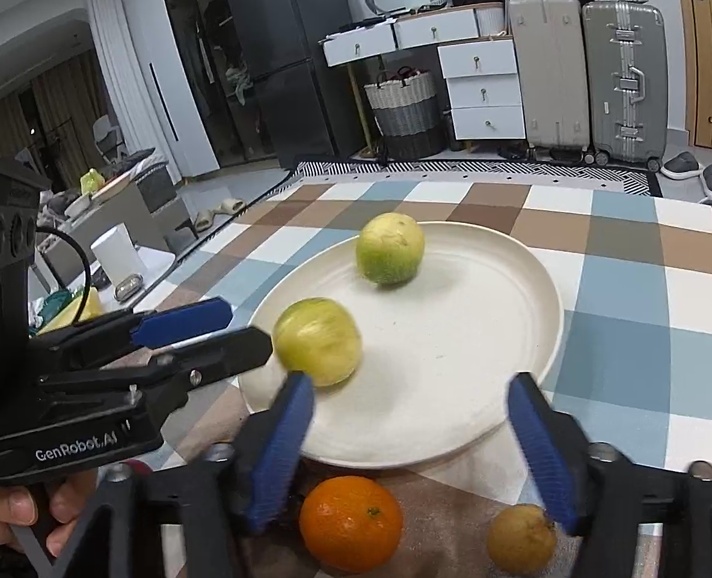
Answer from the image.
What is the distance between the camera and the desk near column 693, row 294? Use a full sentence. From where the picture was taken, the desk near column 693, row 294 is about 18.0 cm away.
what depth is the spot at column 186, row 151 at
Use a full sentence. From where the picture was taken, the spot at column 186, row 151 is about 318.9 cm away.
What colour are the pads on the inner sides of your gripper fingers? The pads on the gripper fingers are blue.
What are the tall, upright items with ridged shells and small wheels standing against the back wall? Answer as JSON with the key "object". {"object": "suitcases"}
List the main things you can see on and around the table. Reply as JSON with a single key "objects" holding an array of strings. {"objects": ["round plate", "two yellow-green fruits", "orange citrus fruit", "small tan round fruit", "checked tablecloth", "gripper fingers", "suitcases", "woven basket", "white drawers", "shoes"]}
